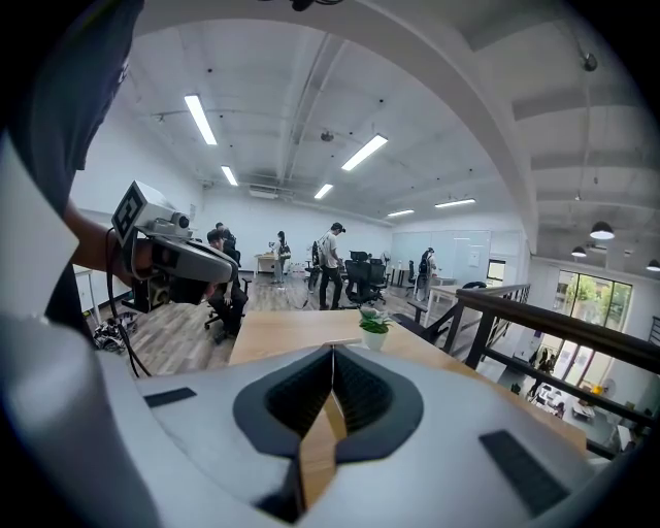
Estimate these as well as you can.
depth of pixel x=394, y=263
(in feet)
20.4 feet.
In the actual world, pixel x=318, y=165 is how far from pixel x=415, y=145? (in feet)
8.6 feet.
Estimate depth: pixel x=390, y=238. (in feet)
21.0 feet.
